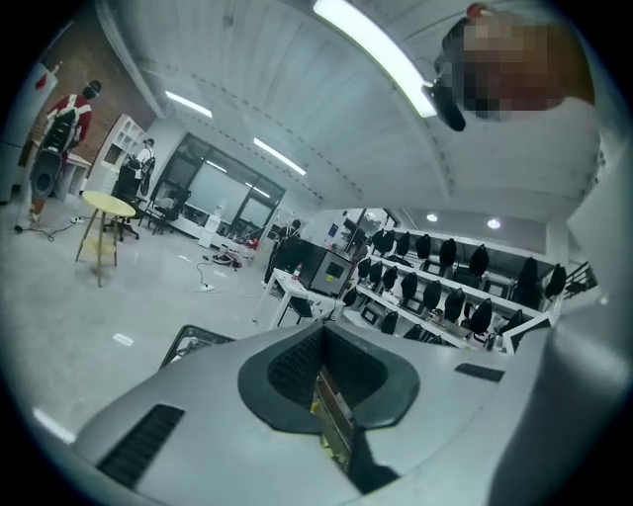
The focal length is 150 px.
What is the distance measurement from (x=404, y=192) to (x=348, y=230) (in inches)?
132.99

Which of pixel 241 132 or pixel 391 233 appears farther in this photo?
pixel 241 132

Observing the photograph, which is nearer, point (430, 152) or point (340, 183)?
point (430, 152)

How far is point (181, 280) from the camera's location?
5.206 ft

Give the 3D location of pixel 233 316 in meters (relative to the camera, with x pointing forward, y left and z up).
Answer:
(1.591, 1.035, -0.802)

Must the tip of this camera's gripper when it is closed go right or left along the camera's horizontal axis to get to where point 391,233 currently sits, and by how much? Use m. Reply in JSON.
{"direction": "right", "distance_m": 0.862}

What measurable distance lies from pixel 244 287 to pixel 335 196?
3171 mm

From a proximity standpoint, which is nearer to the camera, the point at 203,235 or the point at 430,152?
the point at 430,152

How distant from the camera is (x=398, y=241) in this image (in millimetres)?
1565

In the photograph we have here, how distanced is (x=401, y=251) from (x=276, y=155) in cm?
269.4

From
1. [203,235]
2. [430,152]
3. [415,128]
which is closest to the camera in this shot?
[415,128]

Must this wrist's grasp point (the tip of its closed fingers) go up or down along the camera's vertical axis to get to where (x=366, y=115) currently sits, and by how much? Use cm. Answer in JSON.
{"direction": "up", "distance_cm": 171.1}

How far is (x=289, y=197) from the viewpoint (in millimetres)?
4328

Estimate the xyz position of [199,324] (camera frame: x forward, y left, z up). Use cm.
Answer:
(115.6, 118.3, -73.0)

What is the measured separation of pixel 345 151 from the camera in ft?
7.28

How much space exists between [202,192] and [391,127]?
14.602 feet

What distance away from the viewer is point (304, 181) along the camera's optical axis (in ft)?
13.03

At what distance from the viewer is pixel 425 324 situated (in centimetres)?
105.0

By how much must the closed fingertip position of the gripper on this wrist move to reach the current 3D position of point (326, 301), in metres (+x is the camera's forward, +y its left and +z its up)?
(1.438, -0.076, -0.492)

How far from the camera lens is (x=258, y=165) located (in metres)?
3.71

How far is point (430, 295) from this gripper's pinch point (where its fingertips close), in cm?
138.4

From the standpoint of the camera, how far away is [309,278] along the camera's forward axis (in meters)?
1.54

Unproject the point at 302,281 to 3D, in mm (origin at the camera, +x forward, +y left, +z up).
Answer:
(1626, 186, -334)

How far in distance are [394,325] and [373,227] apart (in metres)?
5.78

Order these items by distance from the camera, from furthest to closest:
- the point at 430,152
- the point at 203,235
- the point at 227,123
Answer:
the point at 203,235
the point at 227,123
the point at 430,152

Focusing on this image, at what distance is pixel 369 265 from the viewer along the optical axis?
1.75 m

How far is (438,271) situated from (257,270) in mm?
3699
